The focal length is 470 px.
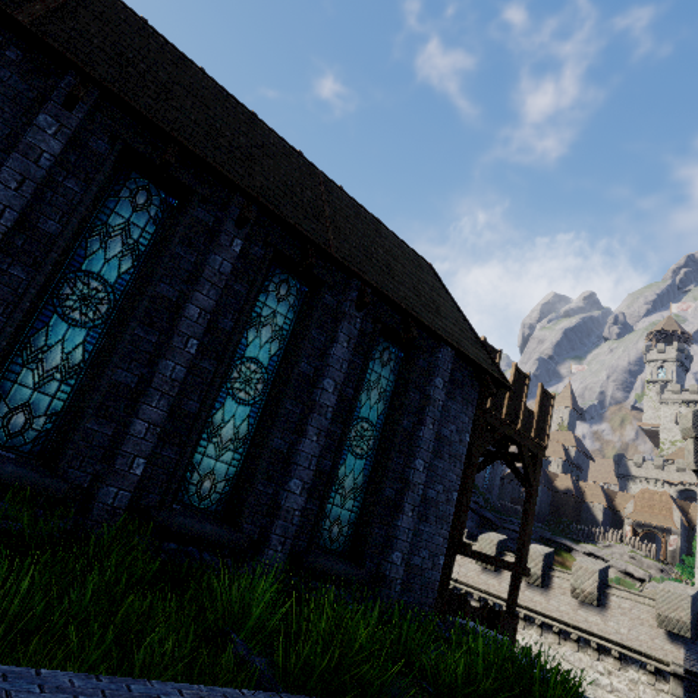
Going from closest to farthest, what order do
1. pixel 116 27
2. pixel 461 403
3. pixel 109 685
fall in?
pixel 109 685, pixel 116 27, pixel 461 403

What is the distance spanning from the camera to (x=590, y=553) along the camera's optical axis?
63899 millimetres

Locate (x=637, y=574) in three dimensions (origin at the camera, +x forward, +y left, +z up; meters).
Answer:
(59.71, -33.29, -26.24)

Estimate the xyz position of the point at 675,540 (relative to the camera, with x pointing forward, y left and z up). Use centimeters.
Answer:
(6575, -4137, -2441)

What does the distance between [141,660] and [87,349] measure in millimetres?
4421

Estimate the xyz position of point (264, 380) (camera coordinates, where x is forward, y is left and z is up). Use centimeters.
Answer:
(863, 161, -57)

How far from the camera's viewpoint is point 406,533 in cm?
1016

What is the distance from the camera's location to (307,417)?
348 inches

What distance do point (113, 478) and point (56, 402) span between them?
1.36 m

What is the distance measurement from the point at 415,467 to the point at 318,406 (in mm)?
2968

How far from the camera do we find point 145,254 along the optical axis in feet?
23.9

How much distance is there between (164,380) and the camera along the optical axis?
6930 millimetres

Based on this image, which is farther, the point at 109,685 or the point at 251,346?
the point at 251,346

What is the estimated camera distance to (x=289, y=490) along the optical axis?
8.29 m

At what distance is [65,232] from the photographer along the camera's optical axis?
6210mm

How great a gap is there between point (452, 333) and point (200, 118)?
7.54 metres

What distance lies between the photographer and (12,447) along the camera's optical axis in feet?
19.5

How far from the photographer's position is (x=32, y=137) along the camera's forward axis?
5.90 meters

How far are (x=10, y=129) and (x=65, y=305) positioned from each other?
258 cm

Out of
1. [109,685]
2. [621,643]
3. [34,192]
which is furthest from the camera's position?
[621,643]

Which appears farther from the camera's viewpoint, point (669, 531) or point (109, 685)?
point (669, 531)

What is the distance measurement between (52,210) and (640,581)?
71583 mm

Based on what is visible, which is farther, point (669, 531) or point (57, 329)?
point (669, 531)
